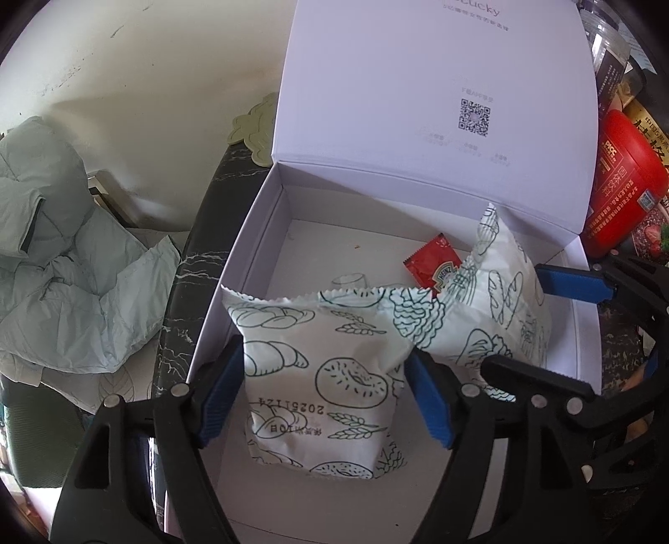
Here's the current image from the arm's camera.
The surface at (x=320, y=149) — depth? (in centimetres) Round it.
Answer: 13 cm.
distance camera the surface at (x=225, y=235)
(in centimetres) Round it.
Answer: 19 cm.
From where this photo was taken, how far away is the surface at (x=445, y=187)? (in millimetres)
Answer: 132 mm.
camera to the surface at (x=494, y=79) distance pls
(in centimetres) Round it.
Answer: 10 cm.
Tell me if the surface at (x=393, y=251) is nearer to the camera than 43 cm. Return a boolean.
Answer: True
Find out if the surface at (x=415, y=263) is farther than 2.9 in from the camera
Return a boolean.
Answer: True
